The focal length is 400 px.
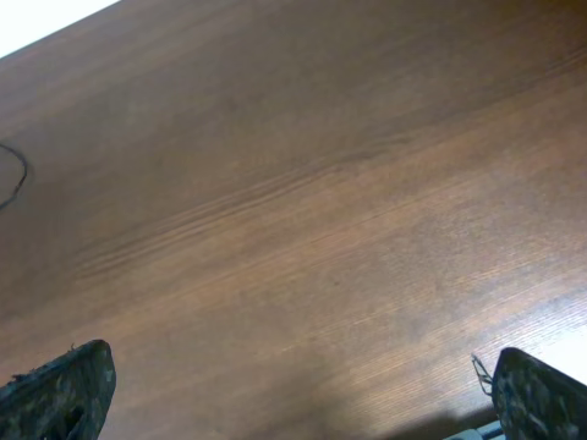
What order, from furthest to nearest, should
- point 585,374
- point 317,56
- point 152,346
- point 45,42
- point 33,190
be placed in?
point 45,42
point 33,190
point 317,56
point 152,346
point 585,374

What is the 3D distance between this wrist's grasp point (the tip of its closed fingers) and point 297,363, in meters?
0.39

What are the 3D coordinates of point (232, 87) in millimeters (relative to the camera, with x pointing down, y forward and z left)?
(-189, 567, 86)

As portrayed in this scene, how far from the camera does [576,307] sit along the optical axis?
1.369 feet

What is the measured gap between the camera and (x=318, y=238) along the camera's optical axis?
0.49 meters

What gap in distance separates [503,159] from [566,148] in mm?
74

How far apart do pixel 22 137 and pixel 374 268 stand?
0.56 meters

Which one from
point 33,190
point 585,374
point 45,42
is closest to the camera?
point 585,374

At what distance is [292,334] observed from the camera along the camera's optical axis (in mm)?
468

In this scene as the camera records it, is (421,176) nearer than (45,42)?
Yes

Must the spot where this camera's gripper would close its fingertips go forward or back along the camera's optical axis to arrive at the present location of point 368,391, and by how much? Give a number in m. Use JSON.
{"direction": "forward", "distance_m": 0.342}

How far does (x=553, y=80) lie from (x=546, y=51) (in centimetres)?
4.1

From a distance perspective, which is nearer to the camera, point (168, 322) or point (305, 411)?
point (305, 411)

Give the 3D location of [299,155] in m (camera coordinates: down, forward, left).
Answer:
(-0.084, 0.522, -0.008)

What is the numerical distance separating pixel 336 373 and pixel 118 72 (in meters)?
0.54

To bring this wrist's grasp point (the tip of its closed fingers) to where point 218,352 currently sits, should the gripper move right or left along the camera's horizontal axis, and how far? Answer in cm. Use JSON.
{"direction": "left", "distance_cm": 9.3}

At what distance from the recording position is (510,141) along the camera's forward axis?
47.4 cm

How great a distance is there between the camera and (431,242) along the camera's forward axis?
46.3 centimetres

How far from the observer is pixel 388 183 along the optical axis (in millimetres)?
490

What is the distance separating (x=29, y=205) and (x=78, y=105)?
16.6cm

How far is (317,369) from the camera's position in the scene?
1.486ft

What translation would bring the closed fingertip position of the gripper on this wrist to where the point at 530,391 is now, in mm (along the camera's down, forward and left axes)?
(0, -17, -45)

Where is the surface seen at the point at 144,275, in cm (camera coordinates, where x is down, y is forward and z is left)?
(7.2, 52.2, 19.3)

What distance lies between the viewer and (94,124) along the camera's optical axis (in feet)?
1.96

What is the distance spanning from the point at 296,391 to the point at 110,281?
281mm

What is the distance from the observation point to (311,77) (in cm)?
54.7

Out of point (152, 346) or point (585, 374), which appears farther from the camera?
point (152, 346)
